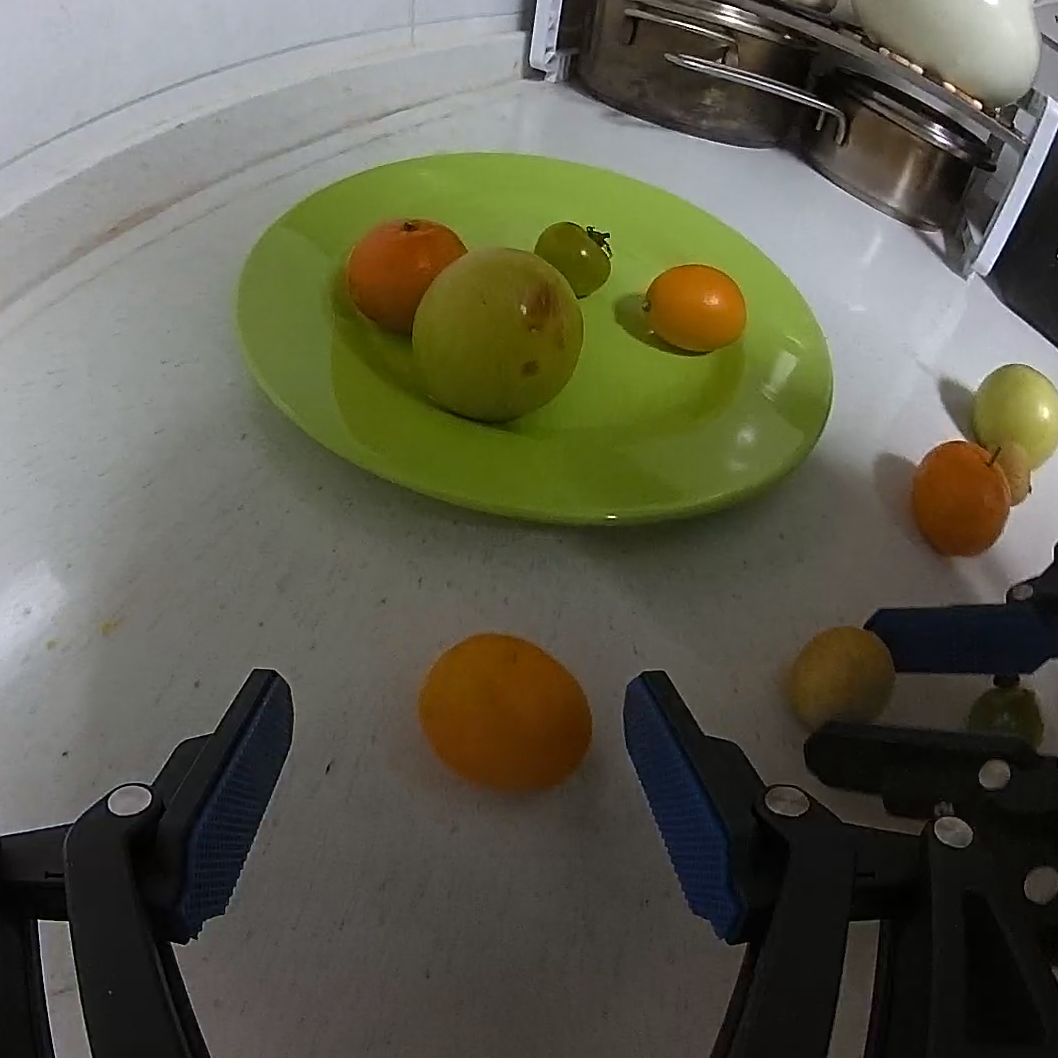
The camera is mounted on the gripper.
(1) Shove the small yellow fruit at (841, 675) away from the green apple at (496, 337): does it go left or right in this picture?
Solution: right
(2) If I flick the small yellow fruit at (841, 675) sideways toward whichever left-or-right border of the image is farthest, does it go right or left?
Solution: left
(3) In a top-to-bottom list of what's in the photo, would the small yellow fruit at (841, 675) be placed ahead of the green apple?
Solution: no
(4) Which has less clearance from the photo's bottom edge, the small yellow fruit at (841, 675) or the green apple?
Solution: the small yellow fruit
